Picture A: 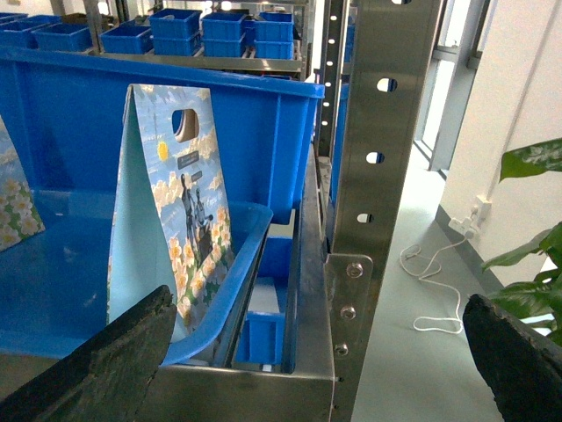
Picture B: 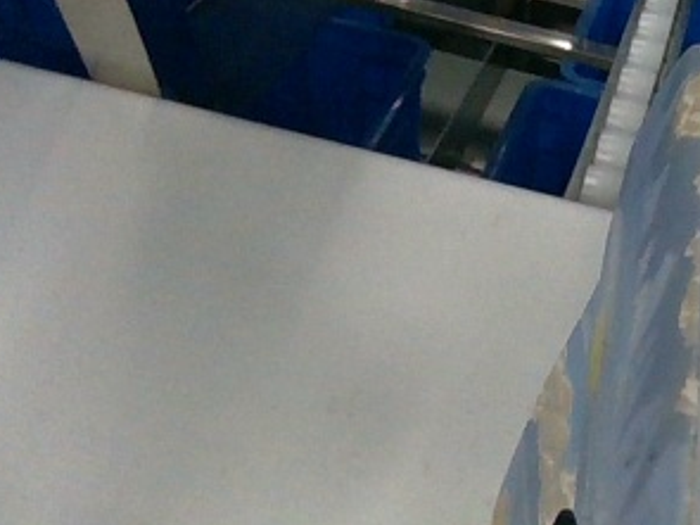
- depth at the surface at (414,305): 15 inches
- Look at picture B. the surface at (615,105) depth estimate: 21 inches
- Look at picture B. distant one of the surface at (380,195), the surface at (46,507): The surface at (380,195)
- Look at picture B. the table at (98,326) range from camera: 15 inches
